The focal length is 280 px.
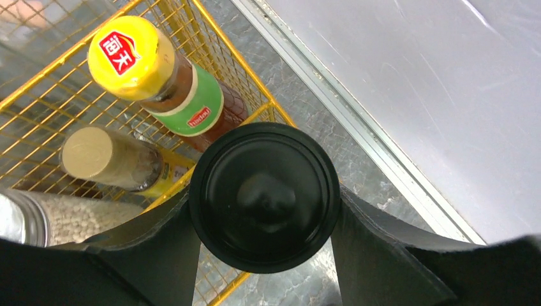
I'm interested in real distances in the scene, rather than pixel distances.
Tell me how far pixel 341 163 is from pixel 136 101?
0.249 m

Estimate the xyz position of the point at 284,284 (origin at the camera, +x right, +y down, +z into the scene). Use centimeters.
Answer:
(1.6, 14.1, 29.7)

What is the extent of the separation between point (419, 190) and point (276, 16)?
1.054ft

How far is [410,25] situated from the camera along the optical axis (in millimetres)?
223

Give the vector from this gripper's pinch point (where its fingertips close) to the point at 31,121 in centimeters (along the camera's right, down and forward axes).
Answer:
(-13.3, -3.5, 0.5)

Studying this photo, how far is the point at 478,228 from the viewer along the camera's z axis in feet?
1.080

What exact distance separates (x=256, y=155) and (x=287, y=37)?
346 mm

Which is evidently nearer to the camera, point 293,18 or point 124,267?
point 124,267

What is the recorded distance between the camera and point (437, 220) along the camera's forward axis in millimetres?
320

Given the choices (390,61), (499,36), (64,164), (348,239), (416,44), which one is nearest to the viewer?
(348,239)

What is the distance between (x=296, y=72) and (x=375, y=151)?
14.0 cm

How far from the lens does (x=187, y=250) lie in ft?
0.350

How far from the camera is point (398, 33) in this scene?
23.9 cm

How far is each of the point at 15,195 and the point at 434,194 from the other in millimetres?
403

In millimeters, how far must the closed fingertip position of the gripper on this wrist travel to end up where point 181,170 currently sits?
102

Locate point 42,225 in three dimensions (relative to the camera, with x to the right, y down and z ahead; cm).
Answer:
(-12.2, 3.9, 14.7)

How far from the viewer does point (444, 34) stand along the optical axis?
0.201m

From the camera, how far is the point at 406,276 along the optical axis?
0.198ft

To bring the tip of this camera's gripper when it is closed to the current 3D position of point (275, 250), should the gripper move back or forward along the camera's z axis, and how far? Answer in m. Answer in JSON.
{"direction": "back", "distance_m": 0.037}

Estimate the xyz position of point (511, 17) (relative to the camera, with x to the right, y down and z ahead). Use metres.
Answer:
(0.140, -0.078, 0.158)

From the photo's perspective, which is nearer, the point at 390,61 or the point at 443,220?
the point at 390,61

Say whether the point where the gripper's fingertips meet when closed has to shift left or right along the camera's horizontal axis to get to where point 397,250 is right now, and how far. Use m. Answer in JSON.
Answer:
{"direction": "right", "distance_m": 0.032}

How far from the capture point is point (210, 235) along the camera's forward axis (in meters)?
0.112

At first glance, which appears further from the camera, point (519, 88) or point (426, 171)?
point (426, 171)

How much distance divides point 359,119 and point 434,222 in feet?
0.512

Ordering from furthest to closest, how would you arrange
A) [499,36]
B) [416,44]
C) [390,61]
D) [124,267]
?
1. [390,61]
2. [416,44]
3. [499,36]
4. [124,267]

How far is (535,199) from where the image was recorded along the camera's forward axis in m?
0.230
